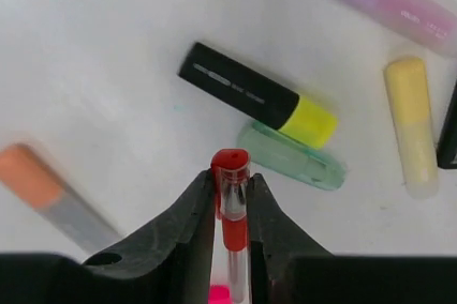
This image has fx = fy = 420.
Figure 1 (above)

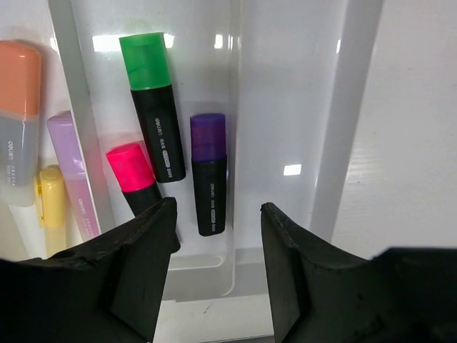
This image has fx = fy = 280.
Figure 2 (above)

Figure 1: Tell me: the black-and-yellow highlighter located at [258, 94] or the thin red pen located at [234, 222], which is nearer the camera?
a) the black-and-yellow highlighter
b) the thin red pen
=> b
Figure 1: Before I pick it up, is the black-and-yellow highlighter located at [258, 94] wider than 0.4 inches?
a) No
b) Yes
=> b
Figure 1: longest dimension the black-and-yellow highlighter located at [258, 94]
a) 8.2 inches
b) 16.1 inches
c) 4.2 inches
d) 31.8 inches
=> c
